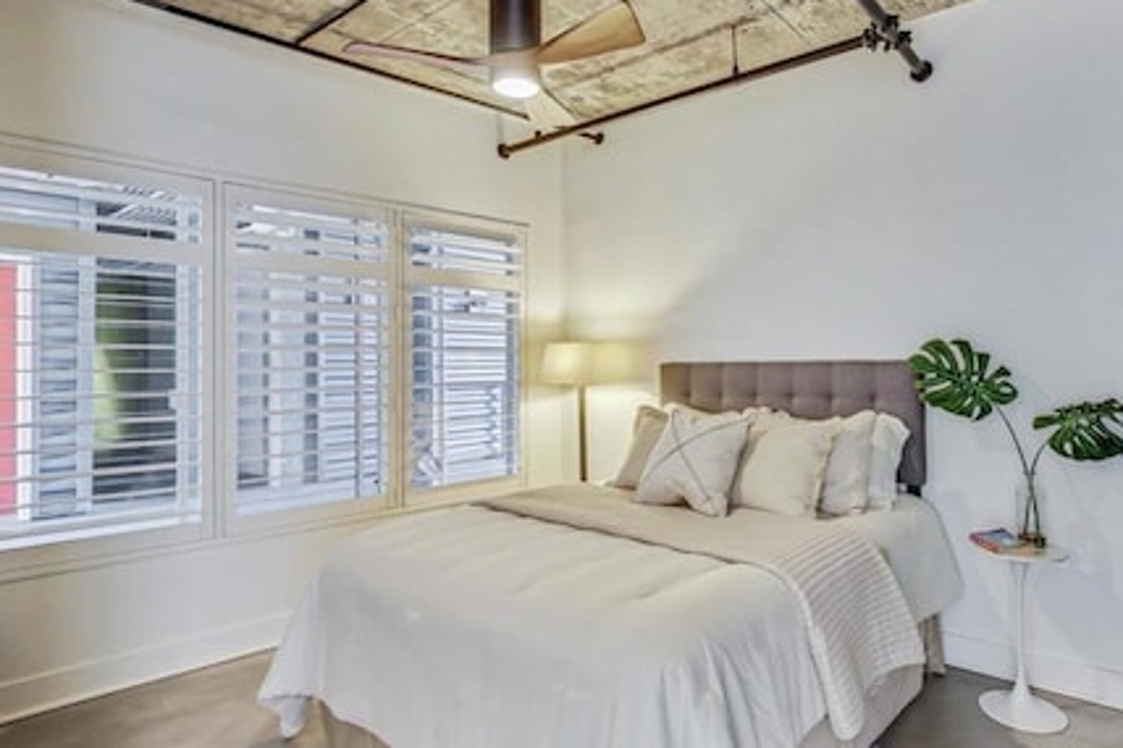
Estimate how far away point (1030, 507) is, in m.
3.039
